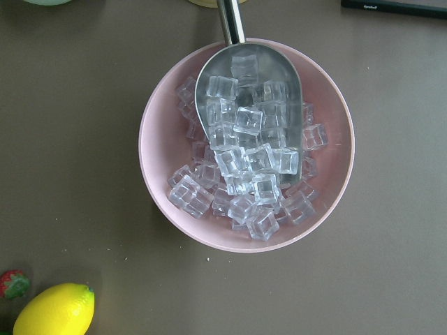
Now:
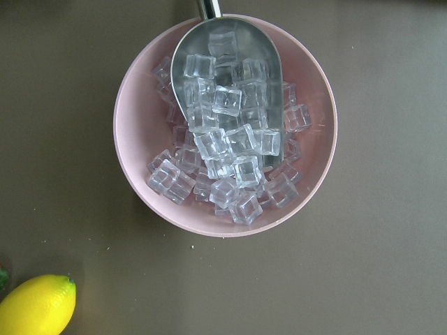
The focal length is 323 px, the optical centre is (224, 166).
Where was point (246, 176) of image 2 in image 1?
[264, 194]
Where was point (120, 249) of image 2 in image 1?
[138, 260]
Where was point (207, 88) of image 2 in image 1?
[228, 108]
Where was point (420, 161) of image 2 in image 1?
[435, 181]
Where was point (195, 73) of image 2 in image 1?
[218, 94]
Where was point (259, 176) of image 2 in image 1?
[277, 194]
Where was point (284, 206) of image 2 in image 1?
[301, 223]
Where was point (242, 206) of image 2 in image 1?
[259, 223]
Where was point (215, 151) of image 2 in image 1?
[235, 169]
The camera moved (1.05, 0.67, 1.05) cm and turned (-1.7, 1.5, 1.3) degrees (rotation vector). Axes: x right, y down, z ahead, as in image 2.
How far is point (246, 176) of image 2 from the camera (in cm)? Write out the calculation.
Match in image 1: (264, 194)
Lens distortion: small
Without the rotation = (264, 194) rotated by (1.7, -1.5, -1.3) degrees = (256, 183)
Shift in x = 256 - 246 = 10 px
Pixels from centre = 256 - 224 = 32 px
Depth = (focal length · move right - pixels from centre · move ahead) / shift = (323 · 1.05 - 32 · 1.05) / 10 = (339.15 - 33.6) / 10 = 305.55 / 10 = 30.6 cm
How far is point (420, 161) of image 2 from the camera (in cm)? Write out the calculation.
Match in image 1: (435, 181)
Lens distortion: small
Without the rotation = (435, 181) rotated by (1.7, -1.5, -1.3) degrees = (423, 167)
Shift in y = 167 - 161 = 6 px, too small to triangulate
Depth by eye ≈ 38.8 cm
